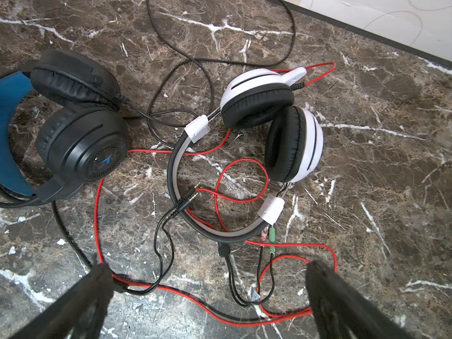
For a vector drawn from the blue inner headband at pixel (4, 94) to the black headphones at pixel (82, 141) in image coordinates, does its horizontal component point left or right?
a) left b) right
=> b) right
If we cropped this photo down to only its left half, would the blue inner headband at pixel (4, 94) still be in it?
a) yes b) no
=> a) yes
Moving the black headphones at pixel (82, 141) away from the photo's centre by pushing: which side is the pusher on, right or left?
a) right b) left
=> a) right
